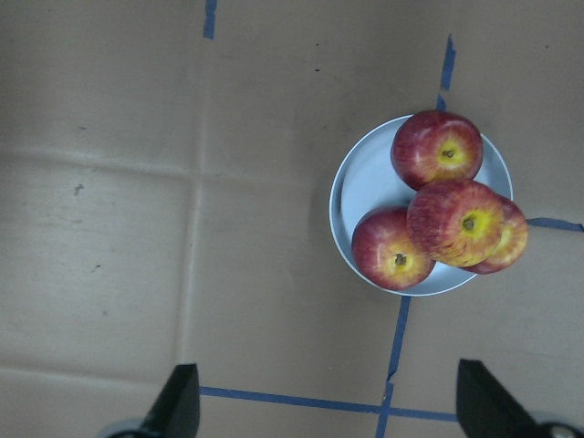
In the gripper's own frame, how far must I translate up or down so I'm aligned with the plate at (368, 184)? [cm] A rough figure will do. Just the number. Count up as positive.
7
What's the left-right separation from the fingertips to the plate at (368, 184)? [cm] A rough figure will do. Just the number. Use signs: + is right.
6
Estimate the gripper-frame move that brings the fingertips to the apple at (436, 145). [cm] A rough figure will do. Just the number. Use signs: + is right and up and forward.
[11, 10, 21]
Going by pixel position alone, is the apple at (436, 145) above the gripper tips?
Yes.
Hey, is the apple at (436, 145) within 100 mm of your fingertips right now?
No.
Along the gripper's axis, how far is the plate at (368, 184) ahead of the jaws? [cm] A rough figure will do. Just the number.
28
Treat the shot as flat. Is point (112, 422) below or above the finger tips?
Below.
